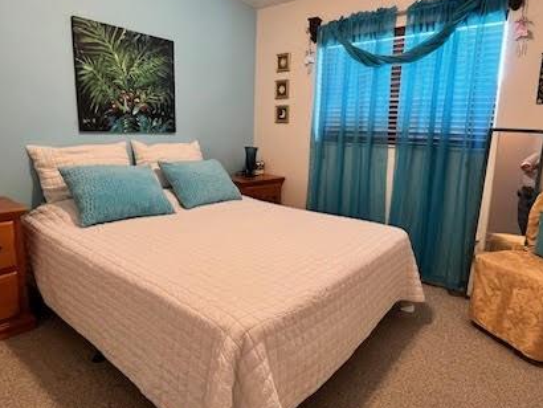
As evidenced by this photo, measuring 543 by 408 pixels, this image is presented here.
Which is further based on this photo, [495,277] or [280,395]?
[495,277]

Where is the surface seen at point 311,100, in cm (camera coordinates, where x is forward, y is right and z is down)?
(315, 39, -99)

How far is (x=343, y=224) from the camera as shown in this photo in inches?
81.9

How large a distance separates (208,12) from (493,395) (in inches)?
133

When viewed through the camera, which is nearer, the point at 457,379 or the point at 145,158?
the point at 457,379

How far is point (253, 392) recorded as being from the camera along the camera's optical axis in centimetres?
101

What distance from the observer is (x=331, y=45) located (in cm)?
293

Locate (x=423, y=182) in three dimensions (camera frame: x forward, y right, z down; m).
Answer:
(2.55, 1.18, -0.17)

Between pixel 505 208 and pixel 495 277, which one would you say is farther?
pixel 505 208

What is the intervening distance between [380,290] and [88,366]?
1489 millimetres

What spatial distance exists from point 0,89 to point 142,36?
101cm

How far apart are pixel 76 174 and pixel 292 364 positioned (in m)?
1.72

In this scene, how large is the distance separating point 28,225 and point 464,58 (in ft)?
9.89

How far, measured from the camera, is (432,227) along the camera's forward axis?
2.58m

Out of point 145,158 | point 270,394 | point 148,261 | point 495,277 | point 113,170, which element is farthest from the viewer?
point 145,158

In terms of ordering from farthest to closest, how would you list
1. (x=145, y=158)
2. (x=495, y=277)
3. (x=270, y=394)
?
(x=145, y=158), (x=495, y=277), (x=270, y=394)

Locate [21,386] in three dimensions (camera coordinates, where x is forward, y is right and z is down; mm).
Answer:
(1625, -1095, 799)

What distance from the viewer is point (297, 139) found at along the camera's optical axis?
11.0 feet

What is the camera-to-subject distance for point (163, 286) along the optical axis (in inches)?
49.4

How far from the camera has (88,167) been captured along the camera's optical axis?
218 centimetres

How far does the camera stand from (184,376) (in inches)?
44.1

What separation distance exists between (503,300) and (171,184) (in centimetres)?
225

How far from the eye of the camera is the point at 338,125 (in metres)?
3.02
